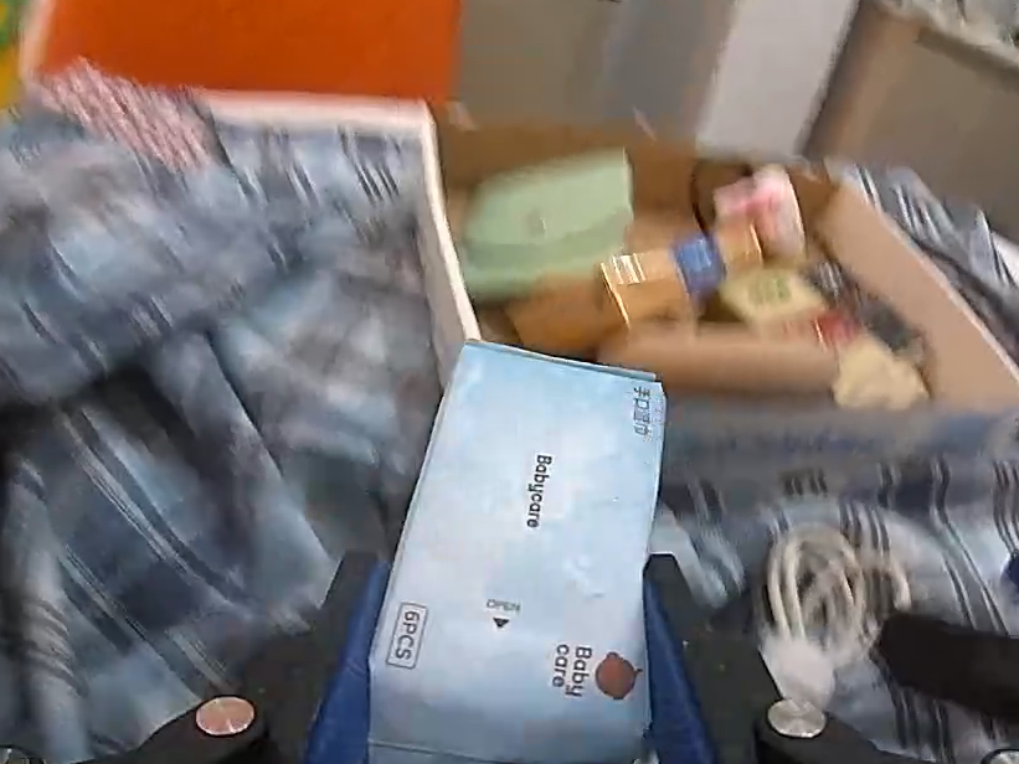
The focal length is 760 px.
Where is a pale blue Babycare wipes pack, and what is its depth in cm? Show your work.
Location: (507, 648)
Edges: (396, 558), (640, 587)
Size in pixels = sqrt((640 - 396)^2 + (587 - 558)^2) = 246 px
True size ≈ 3.7 cm
Depth = focal length * true size / size in pixels = 760 * 3.7 / 246 = 11.4 cm
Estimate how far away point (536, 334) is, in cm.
26.2
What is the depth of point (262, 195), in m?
0.321
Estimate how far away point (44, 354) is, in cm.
16.9
